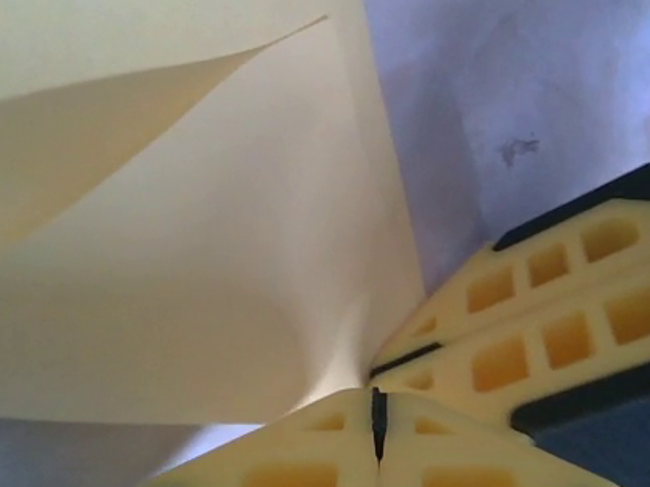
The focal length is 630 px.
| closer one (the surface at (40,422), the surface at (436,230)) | The surface at (40,422) |
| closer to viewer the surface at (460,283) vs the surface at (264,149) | The surface at (264,149) |
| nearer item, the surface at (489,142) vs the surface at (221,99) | The surface at (221,99) |
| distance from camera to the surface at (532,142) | 149 millimetres |
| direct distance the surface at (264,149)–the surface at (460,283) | 51 millimetres |
